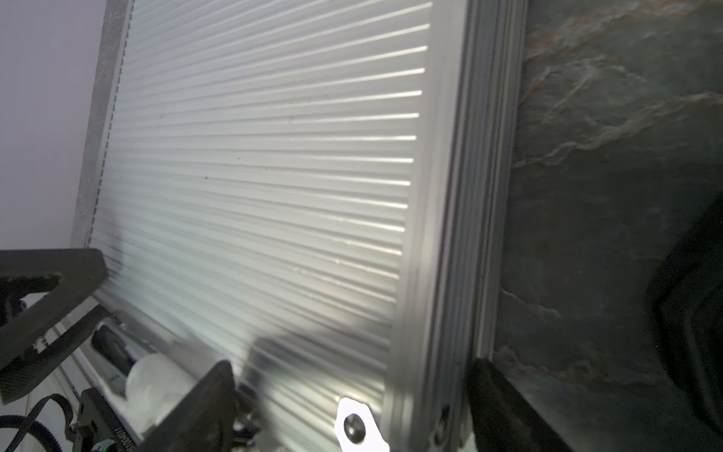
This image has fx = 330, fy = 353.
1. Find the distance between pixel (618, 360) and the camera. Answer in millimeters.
roughly 109 mm
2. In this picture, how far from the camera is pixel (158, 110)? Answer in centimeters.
roughly 15 cm
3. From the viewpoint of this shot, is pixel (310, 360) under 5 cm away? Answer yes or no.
no
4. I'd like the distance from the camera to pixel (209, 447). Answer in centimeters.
roughly 8 cm
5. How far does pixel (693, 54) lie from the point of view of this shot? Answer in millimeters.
roughly 98 mm
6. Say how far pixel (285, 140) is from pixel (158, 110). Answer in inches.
roughly 4 in
